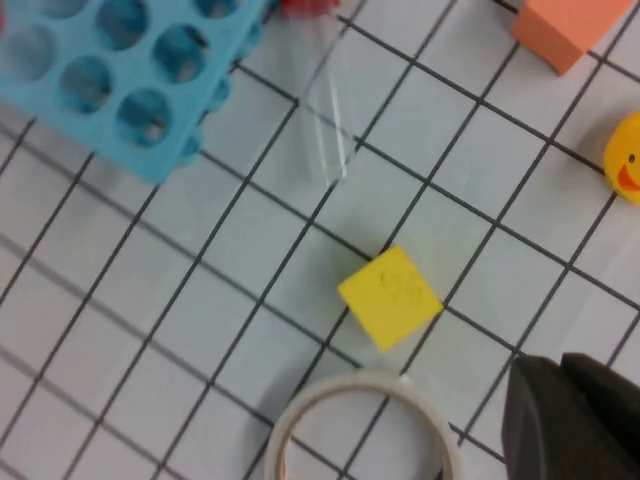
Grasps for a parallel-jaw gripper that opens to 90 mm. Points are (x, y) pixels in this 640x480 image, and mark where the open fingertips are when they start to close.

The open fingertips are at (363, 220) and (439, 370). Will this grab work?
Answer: Yes

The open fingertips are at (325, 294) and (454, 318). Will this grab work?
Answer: Yes

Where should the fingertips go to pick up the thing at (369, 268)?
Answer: [[342, 332], [437, 266]]

